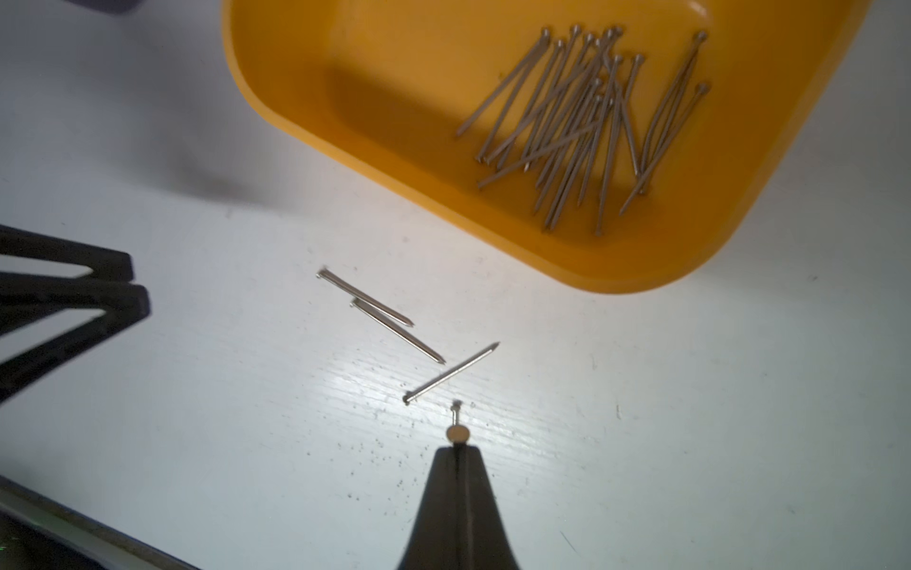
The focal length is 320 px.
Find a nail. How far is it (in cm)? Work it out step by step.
Location: (358, 303)
Endpoints: (352, 300), (445, 361)
Size in pixels = √((445 - 352)² + (361 - 300)²) = 111 px
Physical size ≈ 7.4 cm
Distance from the camera = focal length · physical size / size in pixels = 320 · 7.4 / 111 = 21.3 cm
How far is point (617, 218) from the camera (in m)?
0.18
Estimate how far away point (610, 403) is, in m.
0.20
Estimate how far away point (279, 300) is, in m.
0.23
